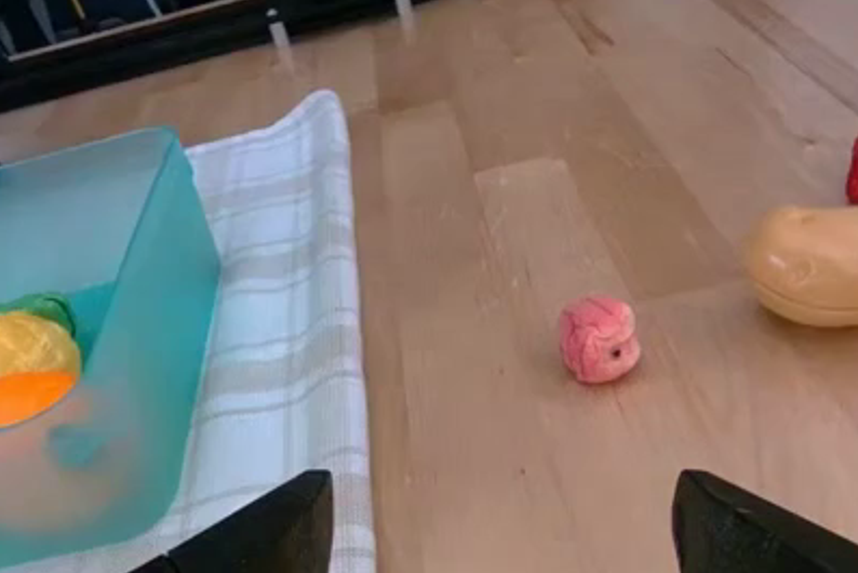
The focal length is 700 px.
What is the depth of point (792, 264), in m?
0.229
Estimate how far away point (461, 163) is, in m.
0.382
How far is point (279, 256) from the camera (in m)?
0.340
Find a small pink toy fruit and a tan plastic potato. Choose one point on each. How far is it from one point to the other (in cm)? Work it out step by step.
Small pink toy fruit: at (599, 344), depth ≈ 23.9 cm
Tan plastic potato: at (835, 258), depth ≈ 22.3 cm
Difference in the image plane ≈ 7.8 cm
Depth difference = 23.9 - 22.3 = 1.6 cm
Distance = √(difference in the image plane² + depth difference²) = √(7.8² + 1.6²) = 8.0 cm
